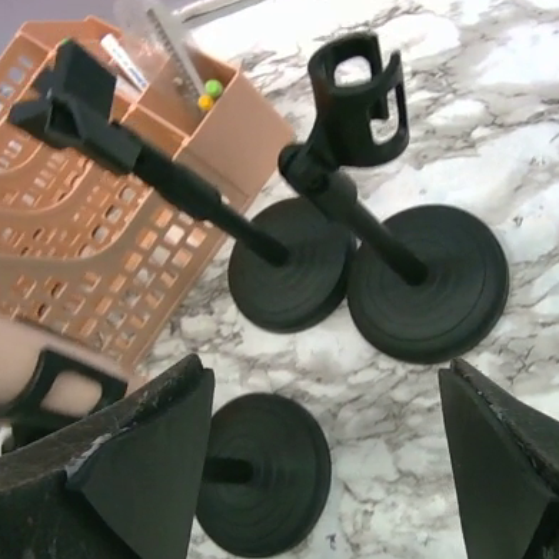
Projected onto the approach axis, the distance from the fingertips to the black round-based stand located at (266, 478) comes to 7.1 cm.
The sideways correction needed to align the end effector with the black round-based stand located at (266, 478) is 4.7 cm to the left.
